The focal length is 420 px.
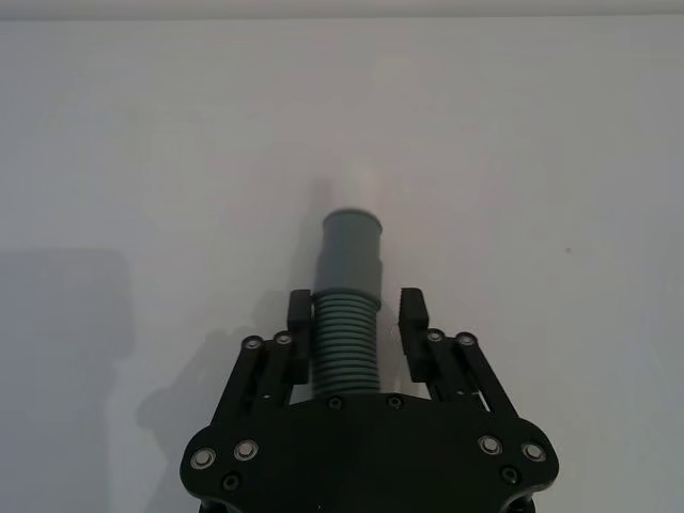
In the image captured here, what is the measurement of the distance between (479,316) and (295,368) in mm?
80

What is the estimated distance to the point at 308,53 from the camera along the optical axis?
237 mm

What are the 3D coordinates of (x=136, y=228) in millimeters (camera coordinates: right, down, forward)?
(-91, -13, 186)

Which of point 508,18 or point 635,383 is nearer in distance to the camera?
point 635,383

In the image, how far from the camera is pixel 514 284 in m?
0.183

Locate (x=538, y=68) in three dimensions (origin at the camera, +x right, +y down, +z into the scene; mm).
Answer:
(122, -117, 258)

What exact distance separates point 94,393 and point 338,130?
6.20 inches

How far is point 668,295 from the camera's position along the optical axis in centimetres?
19.2

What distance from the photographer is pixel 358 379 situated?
14.1 centimetres

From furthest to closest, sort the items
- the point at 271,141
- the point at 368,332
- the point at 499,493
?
1. the point at 271,141
2. the point at 368,332
3. the point at 499,493

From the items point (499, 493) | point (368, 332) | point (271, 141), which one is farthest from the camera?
point (271, 141)

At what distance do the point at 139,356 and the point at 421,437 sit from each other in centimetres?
11.6

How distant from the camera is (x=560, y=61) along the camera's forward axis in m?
0.265

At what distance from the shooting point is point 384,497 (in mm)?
83

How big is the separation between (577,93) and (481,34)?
0.230ft

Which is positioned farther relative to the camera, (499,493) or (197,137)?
(197,137)

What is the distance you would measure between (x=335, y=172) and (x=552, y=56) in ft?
0.576

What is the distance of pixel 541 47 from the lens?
26.9 cm

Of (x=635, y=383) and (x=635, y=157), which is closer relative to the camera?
(x=635, y=383)

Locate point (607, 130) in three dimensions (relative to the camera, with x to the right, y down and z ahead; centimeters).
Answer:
(15.4, -7.4, 24.1)

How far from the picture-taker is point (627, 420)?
0.162 metres

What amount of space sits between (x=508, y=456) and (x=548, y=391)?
81 mm

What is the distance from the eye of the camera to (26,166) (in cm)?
19.6
